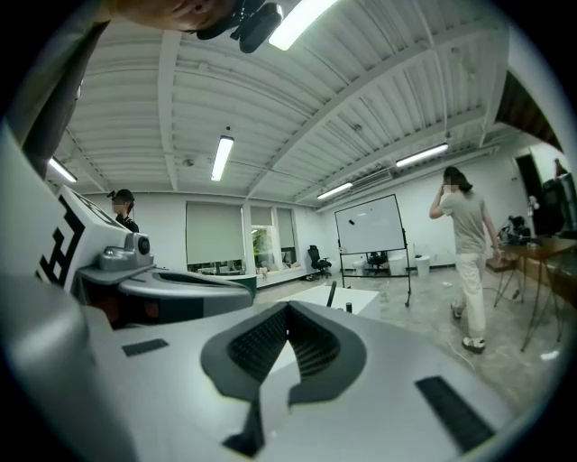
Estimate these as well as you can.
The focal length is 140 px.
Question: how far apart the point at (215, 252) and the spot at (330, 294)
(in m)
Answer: 3.49

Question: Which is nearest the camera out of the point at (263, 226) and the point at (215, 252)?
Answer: point at (215, 252)

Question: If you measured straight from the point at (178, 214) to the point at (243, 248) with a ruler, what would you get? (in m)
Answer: 2.01

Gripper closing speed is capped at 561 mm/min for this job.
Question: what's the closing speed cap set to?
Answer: 561 mm/min

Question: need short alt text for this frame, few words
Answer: Fisheye view of a bright white workspace

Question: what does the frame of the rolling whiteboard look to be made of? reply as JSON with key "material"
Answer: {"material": "metal"}

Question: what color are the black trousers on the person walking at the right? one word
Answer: White

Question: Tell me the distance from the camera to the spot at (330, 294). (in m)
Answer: 0.63

